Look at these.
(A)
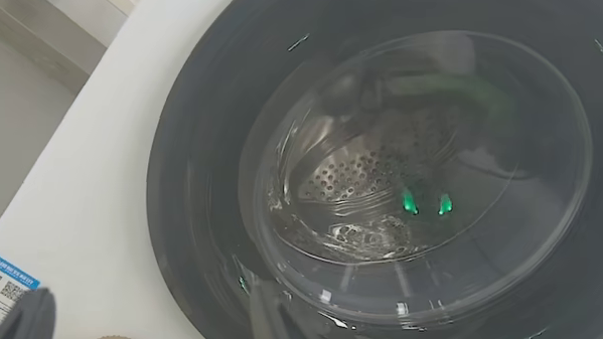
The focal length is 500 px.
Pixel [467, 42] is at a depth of 471 millimetres.
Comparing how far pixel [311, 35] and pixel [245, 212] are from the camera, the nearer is pixel [311, 35].
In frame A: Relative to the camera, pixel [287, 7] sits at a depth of 389 millimetres.
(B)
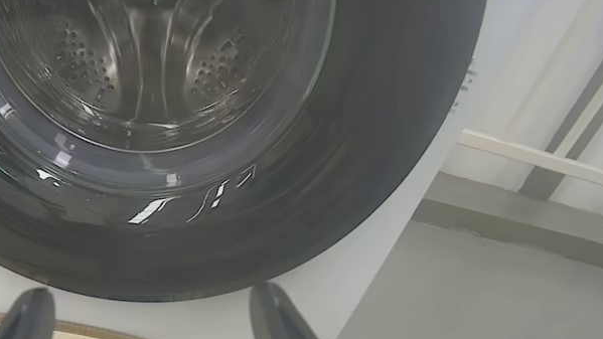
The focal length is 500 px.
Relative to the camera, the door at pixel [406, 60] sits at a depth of 394 millimetres.
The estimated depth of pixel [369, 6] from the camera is 386 millimetres.
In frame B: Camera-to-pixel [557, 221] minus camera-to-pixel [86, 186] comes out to 1168 millimetres.
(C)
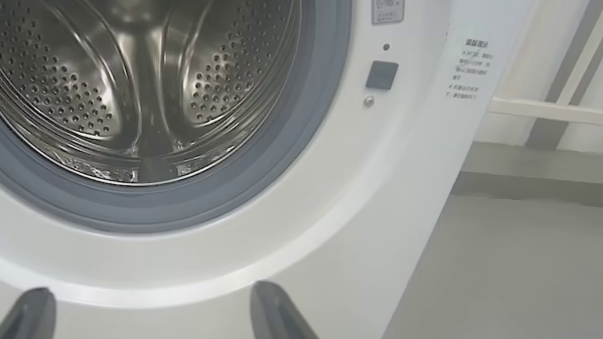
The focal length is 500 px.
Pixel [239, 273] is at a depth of 497 millimetres.
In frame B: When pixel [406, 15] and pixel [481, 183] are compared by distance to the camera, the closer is pixel [406, 15].
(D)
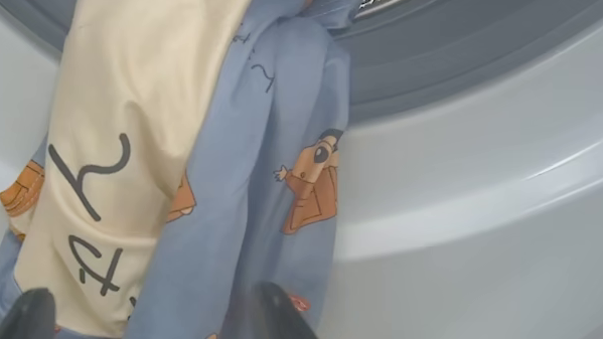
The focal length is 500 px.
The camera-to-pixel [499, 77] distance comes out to 254 millimetres.
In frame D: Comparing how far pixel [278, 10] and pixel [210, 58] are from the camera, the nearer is pixel [210, 58].
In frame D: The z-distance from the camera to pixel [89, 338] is 228 millimetres.
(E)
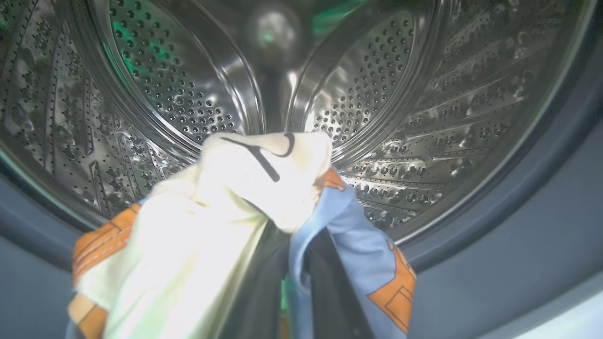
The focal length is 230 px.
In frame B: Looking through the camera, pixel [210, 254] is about 437 millimetres away.
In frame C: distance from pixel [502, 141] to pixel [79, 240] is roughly 1483 millimetres
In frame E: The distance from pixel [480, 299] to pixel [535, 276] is 30 millimetres.
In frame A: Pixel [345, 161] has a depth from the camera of 531 millimetres.
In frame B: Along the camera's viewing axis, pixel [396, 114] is 408 millimetres out.
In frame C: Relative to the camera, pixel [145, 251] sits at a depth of 461 millimetres.
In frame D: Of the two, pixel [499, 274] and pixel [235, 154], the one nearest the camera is pixel [235, 154].
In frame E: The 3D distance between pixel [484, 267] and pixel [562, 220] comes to 46 millimetres.
